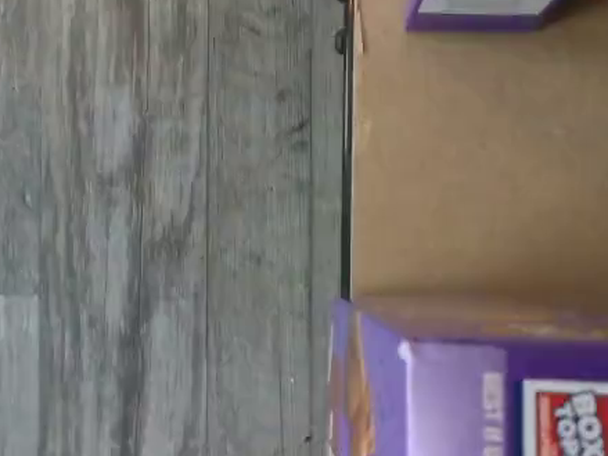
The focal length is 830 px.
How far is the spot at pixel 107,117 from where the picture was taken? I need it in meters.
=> 0.383 meters or so.
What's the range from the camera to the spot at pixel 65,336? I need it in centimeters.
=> 37.8 centimeters.
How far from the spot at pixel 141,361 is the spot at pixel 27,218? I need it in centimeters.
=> Approximately 8.3 centimeters.
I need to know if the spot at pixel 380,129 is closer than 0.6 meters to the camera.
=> yes
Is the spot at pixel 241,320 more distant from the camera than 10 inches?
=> yes
